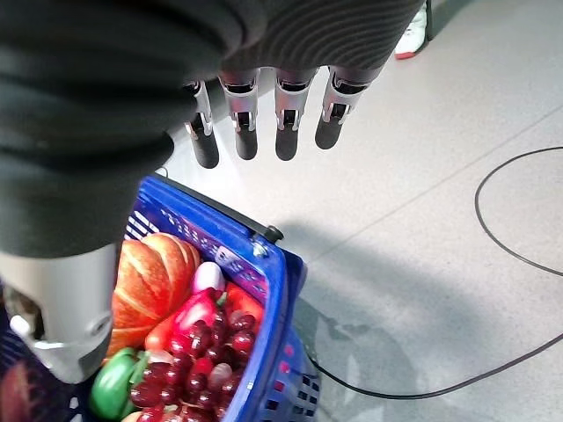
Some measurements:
depth of pixel column 292, row 116
(Unit: mm) 163 mm.
For the log: distance between pixel column 130, row 336 and pixel column 148, row 312? (Unit: mm) 36 mm.
Of pixel column 148, row 312 and pixel column 464, row 126, is the latter farther from the camera? True or false? True.
In terms of depth, which comes first from the camera: pixel column 160, row 244 or pixel column 500, row 218? Pixel column 160, row 244.
Which one is deeper in the image, pixel column 451, row 156 or pixel column 130, row 336? Pixel column 451, row 156.
Give me the direct distance from pixel column 464, row 126 to pixel column 292, row 116. (Unit: mm) 920 mm.
